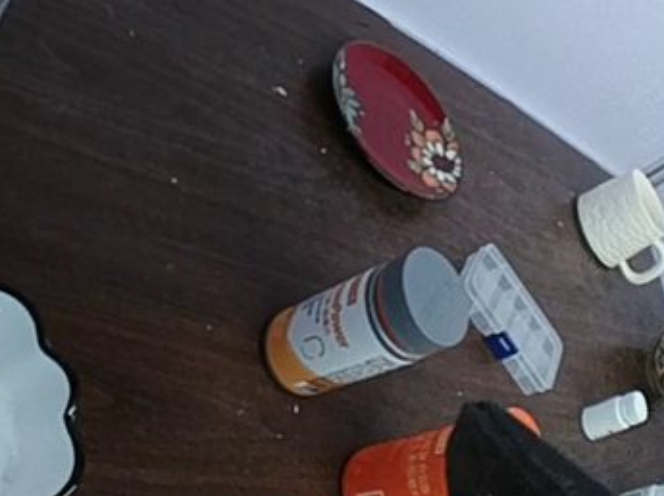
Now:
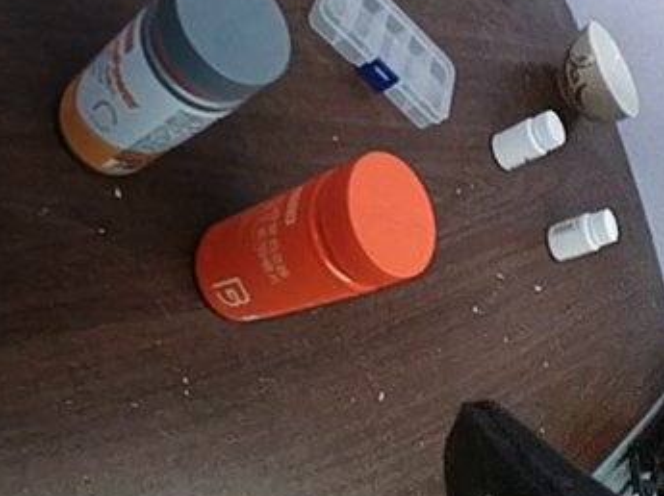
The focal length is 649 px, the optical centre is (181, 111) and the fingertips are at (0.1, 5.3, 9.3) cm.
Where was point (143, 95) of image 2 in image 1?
[355, 338]
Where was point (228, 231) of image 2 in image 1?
[379, 453]
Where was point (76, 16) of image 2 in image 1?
[284, 259]
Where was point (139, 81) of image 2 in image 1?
[355, 328]
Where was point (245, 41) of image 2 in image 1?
[441, 312]
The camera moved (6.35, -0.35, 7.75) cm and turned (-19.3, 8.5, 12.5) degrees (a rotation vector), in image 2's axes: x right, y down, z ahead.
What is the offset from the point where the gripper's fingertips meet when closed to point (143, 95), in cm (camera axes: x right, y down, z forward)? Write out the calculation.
In image 1: (355, 338)
Lens distortion: too large to triangulate
Depth ≈ 24.3 cm
Right of the camera = (x - centre x) · depth / focal length = (143 - 181) · 24.3 / 649 = -1.4 cm
Down from the camera = (y - centre y) · depth / focal length = (95 - 111) · 24.3 / 649 = -0.6 cm
From the fingertips = (right, down, depth) - fingertips = (-1.4, -0.6, 24.3) - (0.1, 5.3, 9.3) = (-1.5, -5.9, 15.0) cm
Between the fingers? no
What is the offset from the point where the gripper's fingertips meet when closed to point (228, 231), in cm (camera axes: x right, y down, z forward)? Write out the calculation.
In image 1: (379, 453)
Lens distortion: too large to triangulate
Depth ≈ 29.3 cm
Right of the camera = (x - centre x) · depth / focal length = (228 - 181) · 29.3 / 649 = 2.1 cm
Down from the camera = (y - centre y) · depth / focal length = (231 - 111) · 29.3 / 649 = 5.4 cm
From the fingertips = (right, down, depth) - fingertips = (2.1, 5.4, 29.3) - (0.1, 5.3, 9.3) = (2.0, 0.1, 20.0) cm
Between the fingers? no
